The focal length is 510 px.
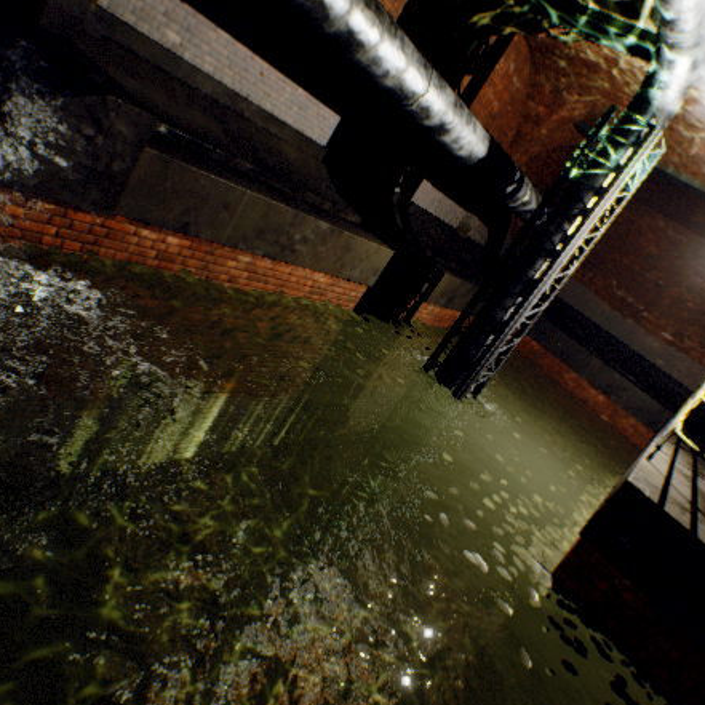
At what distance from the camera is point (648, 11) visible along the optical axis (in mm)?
6224

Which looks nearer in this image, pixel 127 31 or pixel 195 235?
pixel 195 235

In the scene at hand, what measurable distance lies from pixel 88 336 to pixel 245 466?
4202mm

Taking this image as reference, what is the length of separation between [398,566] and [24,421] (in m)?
6.93

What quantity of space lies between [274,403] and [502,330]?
4042mm

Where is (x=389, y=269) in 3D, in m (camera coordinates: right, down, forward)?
(0.64, -1.38, 8.41)

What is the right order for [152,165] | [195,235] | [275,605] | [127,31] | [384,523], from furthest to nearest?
1. [384,523]
2. [275,605]
3. [127,31]
4. [195,235]
5. [152,165]

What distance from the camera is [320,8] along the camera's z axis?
14.7 feet

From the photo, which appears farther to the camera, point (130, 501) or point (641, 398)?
point (641, 398)

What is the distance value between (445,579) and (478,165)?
7706 mm

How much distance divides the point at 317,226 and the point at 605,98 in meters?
7.73

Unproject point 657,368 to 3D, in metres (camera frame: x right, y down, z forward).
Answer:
(9.24, 0.48, 14.55)

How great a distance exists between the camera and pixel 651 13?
621 centimetres

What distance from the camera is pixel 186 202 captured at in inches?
209

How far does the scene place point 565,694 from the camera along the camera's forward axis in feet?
15.2

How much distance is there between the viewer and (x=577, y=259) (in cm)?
723

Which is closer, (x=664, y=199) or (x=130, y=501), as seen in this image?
(x=130, y=501)

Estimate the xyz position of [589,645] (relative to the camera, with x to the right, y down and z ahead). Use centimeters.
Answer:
(218, 268, 452)

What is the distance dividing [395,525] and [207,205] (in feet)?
26.7

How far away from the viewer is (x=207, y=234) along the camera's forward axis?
5706mm

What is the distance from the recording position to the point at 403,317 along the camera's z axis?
9.92 metres

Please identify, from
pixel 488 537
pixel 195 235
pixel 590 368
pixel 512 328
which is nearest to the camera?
pixel 195 235

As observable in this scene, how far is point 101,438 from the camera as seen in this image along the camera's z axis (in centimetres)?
680
